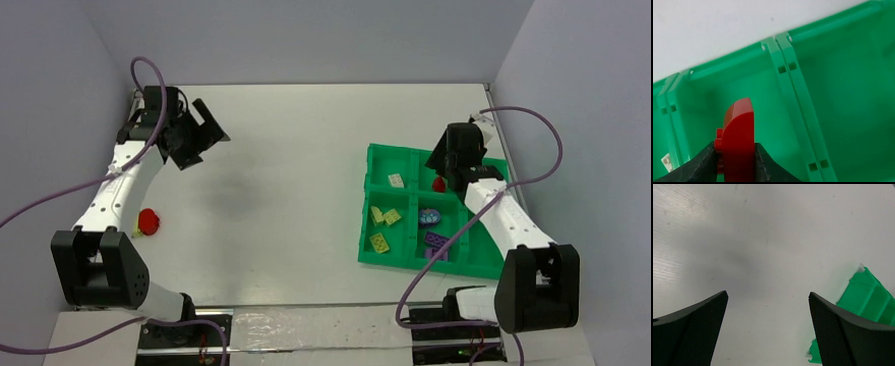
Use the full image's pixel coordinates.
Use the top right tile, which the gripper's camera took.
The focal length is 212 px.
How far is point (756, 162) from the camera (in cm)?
11.4
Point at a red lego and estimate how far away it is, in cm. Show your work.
Location: (739, 149)
Endpoints: (715, 150), (754, 150)
Span in pixels = 754 − 715 = 39 px
Physical span ≈ 2.4 cm
Depth = focal length × physical span / span in pixels = 212 × 2.4 / 39 = 13.0 cm
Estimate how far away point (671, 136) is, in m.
0.206
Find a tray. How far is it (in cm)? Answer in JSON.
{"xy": [793, 74], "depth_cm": 18.5}
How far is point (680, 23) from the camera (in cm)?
29.1
